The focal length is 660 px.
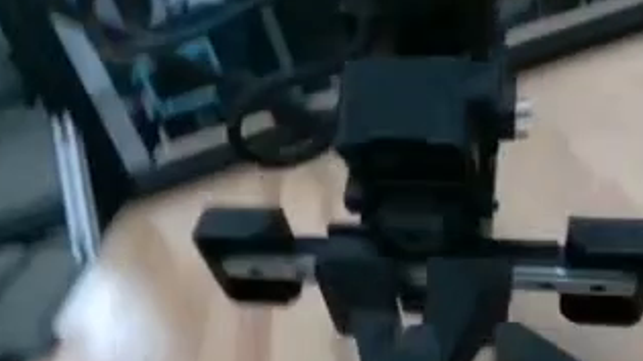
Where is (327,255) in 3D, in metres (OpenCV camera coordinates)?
(0.003, 0.029, 0.255)

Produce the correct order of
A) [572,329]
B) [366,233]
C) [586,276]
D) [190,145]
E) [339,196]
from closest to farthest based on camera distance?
[586,276] → [366,233] → [572,329] → [339,196] → [190,145]

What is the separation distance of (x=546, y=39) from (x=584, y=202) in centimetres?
34.5

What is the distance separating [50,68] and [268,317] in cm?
38.9

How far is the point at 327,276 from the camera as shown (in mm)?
252

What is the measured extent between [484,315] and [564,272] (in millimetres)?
34

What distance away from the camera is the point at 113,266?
22.88 inches

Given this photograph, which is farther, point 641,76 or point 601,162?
point 641,76

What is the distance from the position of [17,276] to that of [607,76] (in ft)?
1.88

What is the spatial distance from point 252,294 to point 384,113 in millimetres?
118

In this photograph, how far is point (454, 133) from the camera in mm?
218

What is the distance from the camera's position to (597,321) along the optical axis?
0.26m

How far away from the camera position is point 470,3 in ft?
0.78

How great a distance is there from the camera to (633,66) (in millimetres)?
585

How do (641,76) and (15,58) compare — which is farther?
(15,58)

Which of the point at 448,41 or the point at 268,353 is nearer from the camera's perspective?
the point at 448,41

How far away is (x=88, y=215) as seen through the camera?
0.65 meters

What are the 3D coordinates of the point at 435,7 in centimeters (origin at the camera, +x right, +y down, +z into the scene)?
(4.2, -6.2, 24.2)

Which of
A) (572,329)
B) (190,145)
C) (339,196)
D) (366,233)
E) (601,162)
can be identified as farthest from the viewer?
(190,145)

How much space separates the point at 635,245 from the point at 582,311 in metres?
0.05

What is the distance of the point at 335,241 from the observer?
0.859ft

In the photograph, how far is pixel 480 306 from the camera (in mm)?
234

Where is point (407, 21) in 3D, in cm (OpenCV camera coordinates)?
(3.2, -5.8, 24.8)
